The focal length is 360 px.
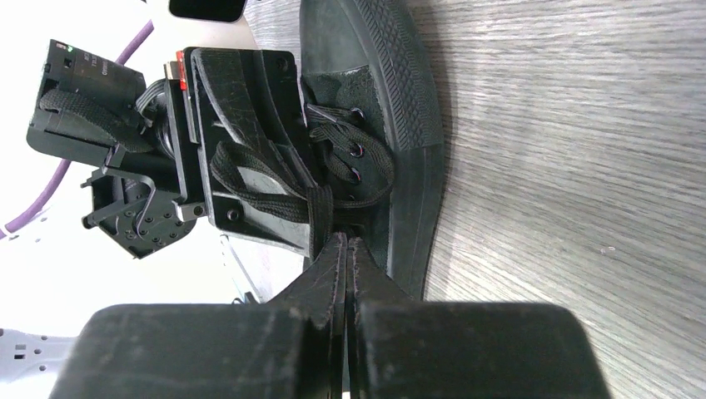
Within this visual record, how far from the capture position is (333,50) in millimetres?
166

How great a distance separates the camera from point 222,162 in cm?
18.5

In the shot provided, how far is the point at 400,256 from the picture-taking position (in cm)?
18.4

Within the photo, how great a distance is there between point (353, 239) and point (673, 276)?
0.10 meters

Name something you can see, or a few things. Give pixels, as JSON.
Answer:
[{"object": "lace", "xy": [320, 213]}]

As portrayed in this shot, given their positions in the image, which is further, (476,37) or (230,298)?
(230,298)

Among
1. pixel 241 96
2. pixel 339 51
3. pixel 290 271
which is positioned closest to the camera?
pixel 339 51

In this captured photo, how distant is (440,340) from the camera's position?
0.106 ft

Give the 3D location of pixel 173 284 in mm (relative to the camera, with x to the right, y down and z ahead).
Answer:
(-400, 185, 788)

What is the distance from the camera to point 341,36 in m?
0.16

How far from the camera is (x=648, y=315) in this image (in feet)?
0.38

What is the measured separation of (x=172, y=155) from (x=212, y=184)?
0.275 feet

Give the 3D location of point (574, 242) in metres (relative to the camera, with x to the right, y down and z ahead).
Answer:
(0.080, 0.015, 0.130)

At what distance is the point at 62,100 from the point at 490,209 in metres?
0.25

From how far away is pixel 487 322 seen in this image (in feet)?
0.11

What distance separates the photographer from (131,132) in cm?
24.7

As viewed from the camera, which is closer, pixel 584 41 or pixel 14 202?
pixel 584 41

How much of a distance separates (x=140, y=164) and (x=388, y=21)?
8.60 inches
